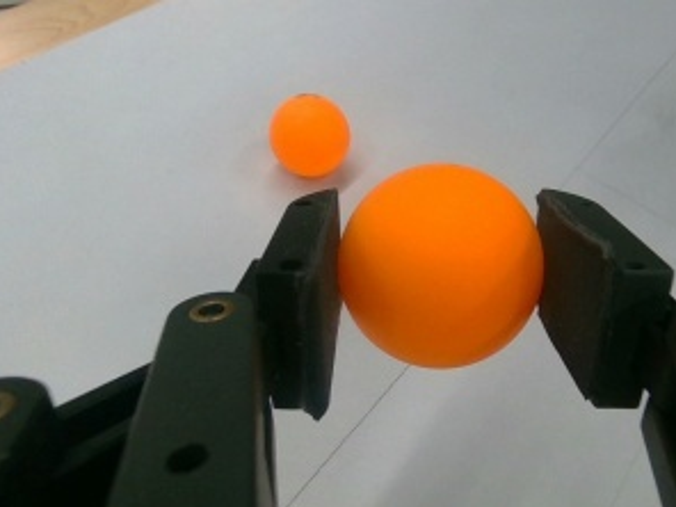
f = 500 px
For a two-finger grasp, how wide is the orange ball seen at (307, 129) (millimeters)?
37 mm.

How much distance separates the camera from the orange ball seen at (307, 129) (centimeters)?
23.3 cm.

